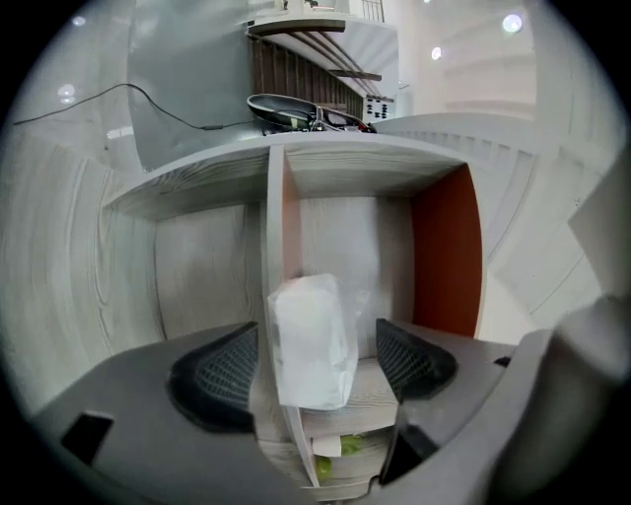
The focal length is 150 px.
Prompt: Is the surface at x=315, y=205 more remote from the camera than the surface at x=348, y=140? Answer yes or no.
Response: yes

Prompt: Give a pixel on a shelf, and its distance along the optical axis in centimetres.
Response: x=295, y=167, 14.7 cm

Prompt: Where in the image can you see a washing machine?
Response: not in view

